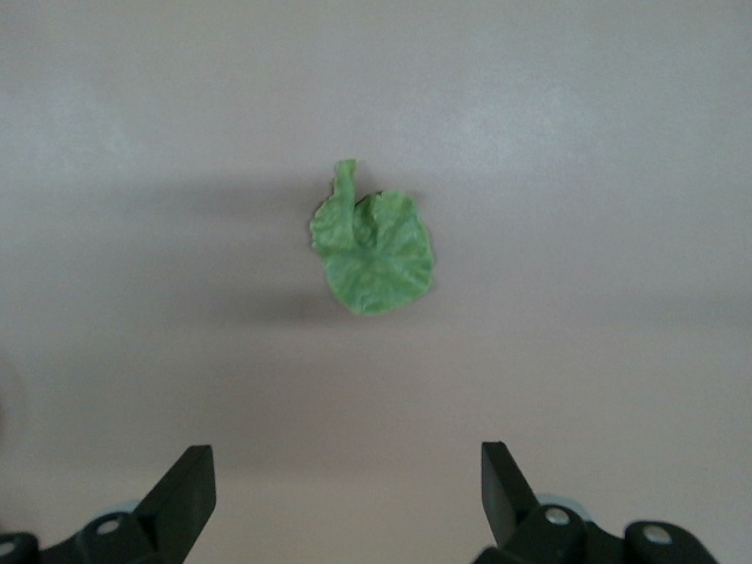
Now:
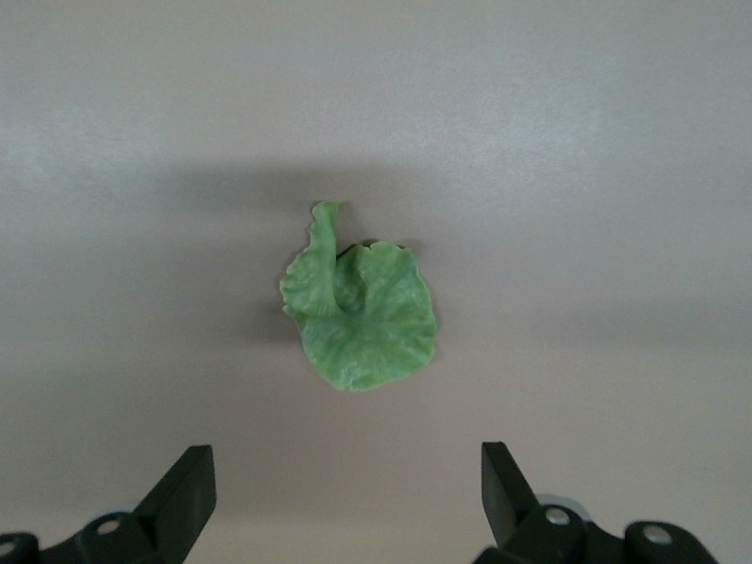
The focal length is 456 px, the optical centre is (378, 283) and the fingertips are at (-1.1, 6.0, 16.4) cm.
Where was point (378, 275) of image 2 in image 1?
[387, 217]
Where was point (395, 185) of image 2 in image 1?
[402, 148]
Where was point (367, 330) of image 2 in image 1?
[378, 263]
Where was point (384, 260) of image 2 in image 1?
[392, 205]
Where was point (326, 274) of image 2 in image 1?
[346, 214]
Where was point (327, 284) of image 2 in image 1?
[347, 223]
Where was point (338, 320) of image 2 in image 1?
[356, 254]
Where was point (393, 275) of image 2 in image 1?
[398, 218]
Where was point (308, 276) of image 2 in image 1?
[332, 218]
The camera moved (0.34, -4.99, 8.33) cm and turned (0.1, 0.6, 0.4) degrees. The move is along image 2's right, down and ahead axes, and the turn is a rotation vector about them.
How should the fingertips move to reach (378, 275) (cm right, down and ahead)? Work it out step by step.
Same point in image 1: (387, 217)
Lens distortion: small
With the camera's turn undone = (387, 217) rotated by (-0.1, -0.6, -0.4) degrees = (382, 218)
Disparity in y = 218 - 275 = -57 px
Pixels from centre = 218 - 283 = -65 px
Depth = (focal length * move down - pixels from centre * move ahead) / disparity = (456 * (-4.99) - (-65) * 8.33) / (-57) = (-2275.44 - (-541.45)) / (-57) = -1733.99 / (-57) = 30.4 cm
Right of the camera = (x - centre x) * depth / focal length = (378 - 378) * 30.4 / 456 = 0.0 cm
Down from the camera = (y - centre y) * depth / focal length = (275 - 283) * 30.4 / 456 = -0.5 cm
From the fingertips = (right, down, depth) - fingertips = (0.0, -0.5, 30.4) - (-1.1, 6.0, 16.4) = (1.1, -6.5, 14.0) cm
Is that point where the fingertips would close? no
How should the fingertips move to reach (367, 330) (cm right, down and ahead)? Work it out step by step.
Same point in image 1: (378, 263)
Lens distortion: small
With the camera's turn undone = (378, 263) rotated by (-0.1, -0.6, -0.4) degrees = (373, 264)
Disparity in y = 264 - 330 = -66 px
Pixels from centre = 264 - 283 = -19 px
Depth = (focal length * move down - pixels from centre * move ahead) / disparity = (456 * (-4.99) - (-19) * 8.33) / (-66) = (-2275.44 - (-158.27)) / (-66) = -2117.17 / (-66) = 32.1 cm
Right of the camera = (x - centre x) * depth / focal length = (367 - 378) * 32.1 / 456 = -0.8 cm
Down from the camera = (y - centre y) * depth / focal length = (330 - 283) * 32.1 / 456 = 3.3 cm
From the fingertips = (right, down, depth) - fingertips = (-0.8, 3.3, 32.1) - (-1.1, 6.0, 16.4) = (0.3, -2.7, 15.7) cm
Is that point where the fingertips would close? no
